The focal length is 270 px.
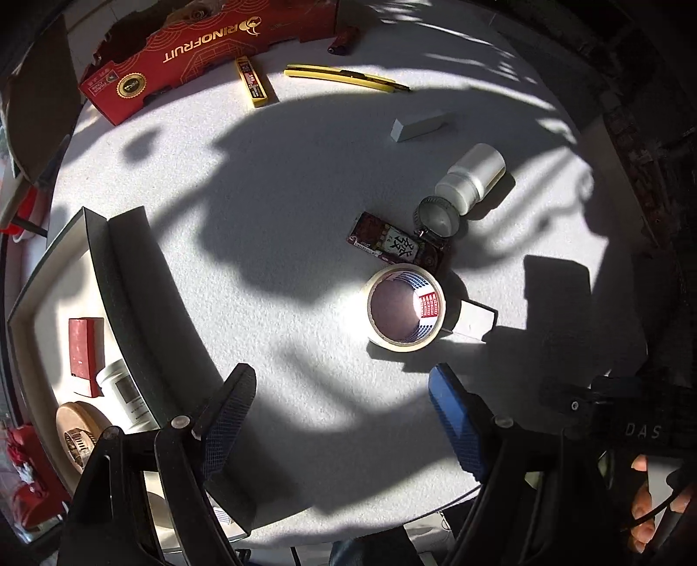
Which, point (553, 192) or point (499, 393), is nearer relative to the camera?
point (499, 393)

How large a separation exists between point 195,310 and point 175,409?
0.240ft

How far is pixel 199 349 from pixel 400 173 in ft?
0.647

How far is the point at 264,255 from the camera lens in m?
0.175

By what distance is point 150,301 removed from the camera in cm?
16.5

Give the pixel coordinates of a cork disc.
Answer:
(78, 428)

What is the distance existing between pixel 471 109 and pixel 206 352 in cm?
33.4

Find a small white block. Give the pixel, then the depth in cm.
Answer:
[474, 320], 18.1 cm

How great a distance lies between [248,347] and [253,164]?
13.7 centimetres

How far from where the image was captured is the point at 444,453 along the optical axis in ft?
0.560

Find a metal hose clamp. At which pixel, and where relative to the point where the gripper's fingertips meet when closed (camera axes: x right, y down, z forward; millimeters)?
(438, 216), offset (73, -96, 58)

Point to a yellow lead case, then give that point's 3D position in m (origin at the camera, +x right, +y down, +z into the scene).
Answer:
(255,82), at (-0.081, -0.201, 0.182)

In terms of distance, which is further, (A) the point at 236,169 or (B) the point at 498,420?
(A) the point at 236,169

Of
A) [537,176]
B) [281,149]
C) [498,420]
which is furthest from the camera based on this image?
[537,176]

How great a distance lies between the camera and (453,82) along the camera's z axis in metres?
0.212

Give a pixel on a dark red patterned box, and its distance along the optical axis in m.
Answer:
(399, 244), 0.173 m

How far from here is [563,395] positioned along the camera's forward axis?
18.4 cm

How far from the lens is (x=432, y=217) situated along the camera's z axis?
18.7 cm

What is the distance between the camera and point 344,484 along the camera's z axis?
162 millimetres

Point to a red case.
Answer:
[85, 348]

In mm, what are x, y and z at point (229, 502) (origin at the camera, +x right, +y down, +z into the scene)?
(-76, 139, 129)

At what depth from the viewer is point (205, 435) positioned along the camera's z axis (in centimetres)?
6.4

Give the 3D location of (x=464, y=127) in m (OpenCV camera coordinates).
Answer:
(0.119, -0.165, 0.203)
